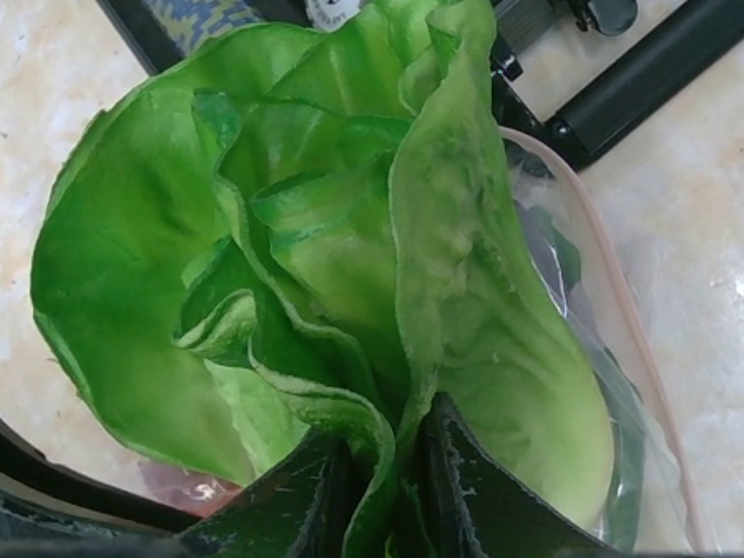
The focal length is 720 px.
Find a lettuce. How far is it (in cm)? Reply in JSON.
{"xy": [284, 284], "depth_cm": 12.7}
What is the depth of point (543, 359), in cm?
14.9
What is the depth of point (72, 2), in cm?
39.5
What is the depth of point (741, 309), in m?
0.290
